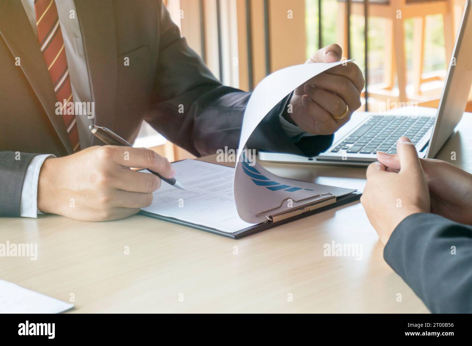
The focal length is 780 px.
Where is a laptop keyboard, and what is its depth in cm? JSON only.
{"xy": [385, 134], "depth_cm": 117.4}
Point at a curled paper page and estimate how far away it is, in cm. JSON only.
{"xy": [254, 175], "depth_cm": 90.1}
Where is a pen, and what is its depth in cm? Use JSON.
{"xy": [119, 141], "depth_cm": 92.6}
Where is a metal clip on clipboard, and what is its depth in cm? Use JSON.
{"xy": [298, 208], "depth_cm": 86.4}
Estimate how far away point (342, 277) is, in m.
0.71
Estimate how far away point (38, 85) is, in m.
1.11
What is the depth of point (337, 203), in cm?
89.2
